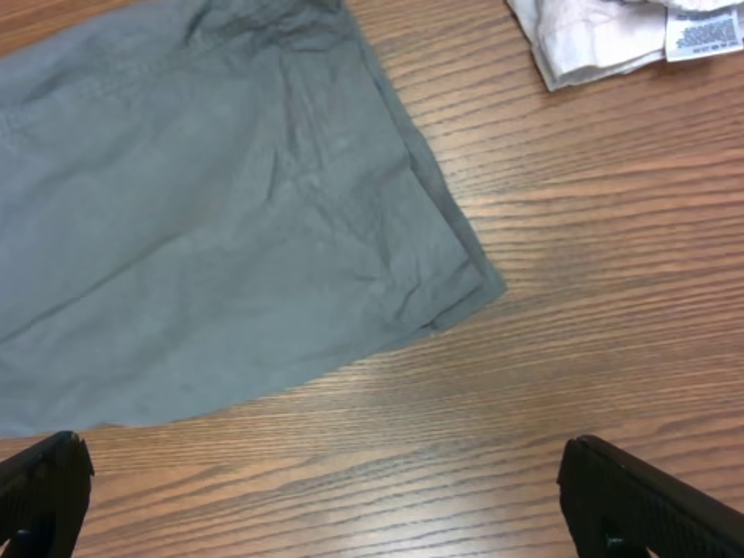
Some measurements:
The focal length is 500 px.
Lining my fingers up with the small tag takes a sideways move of 0.219 m to the right.
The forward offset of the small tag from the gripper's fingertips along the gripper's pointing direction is 0.254 m.
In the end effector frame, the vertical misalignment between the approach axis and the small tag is 0.081 m up.
